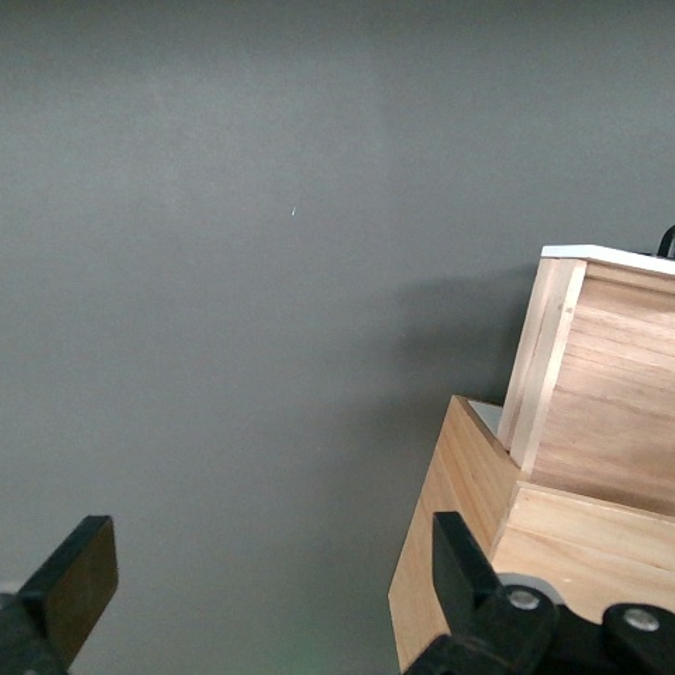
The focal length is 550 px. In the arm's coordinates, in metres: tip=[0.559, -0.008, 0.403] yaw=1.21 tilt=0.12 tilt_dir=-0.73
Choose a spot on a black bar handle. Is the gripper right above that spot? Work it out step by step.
Black bar handle: at (670, 242)
Where the gripper would land: (317, 325)
Error right in the image ≈ 0.266 m
Error up in the image ≈ 0.083 m
Image right, in the arm's axes = (cos(yaw), sin(yaw)) = (cos(1.21), sin(1.21)) = (0.353, 0.936)
Image up, in the arm's axes = (-sin(yaw), cos(yaw)) = (-0.936, 0.353)
Move = error right × image right + error up × image up = 0.266 × (0.353, 0.936) + 0.083 × (-0.936, 0.353) = (0.016, 0.278) m
Goal = tip + move = (0.559, -0.008) + (0.016, 0.278) = (0.575, 0.270) m
Length of the move = √(0.016² + 0.278²) = 0.278 m
Lined up (within 0.02 m)? 0.278 ≥ 0.02, so no
